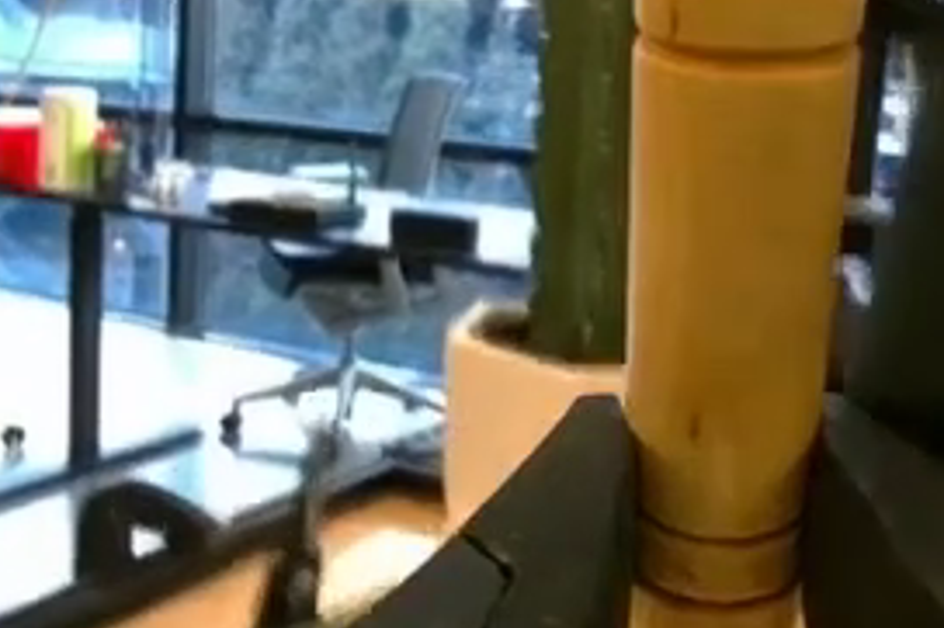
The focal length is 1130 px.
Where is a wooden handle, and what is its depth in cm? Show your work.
Pixel: (740, 137)
Edges: (628, 240), (836, 247)
Apparent size = √((836 − 628)² + (247 − 240)²) = 208 px
Real size ≈ 1.7 cm
Distance from the camera = focal length × real size ÷ apparent size = 1130 × 1.7 ÷ 208 = 9.2 cm
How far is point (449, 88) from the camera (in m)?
3.273
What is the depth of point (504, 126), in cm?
360.9
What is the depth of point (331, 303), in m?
3.188
